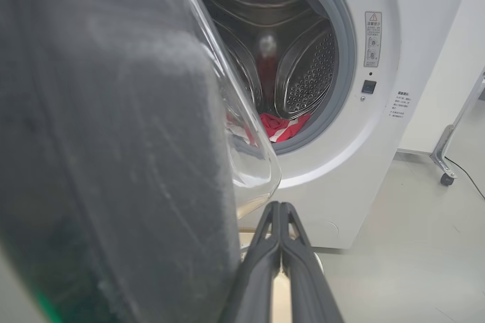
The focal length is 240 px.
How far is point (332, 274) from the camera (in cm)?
57.5
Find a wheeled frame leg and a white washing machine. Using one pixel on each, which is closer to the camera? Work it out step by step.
Wheeled frame leg: at (449, 176), depth ≈ 97.1 cm
White washing machine: at (292, 50), depth ≈ 59.5 cm
Comparison: 59.5 < 97.1
Closer: white washing machine
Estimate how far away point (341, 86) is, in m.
0.38
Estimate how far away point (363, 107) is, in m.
0.40
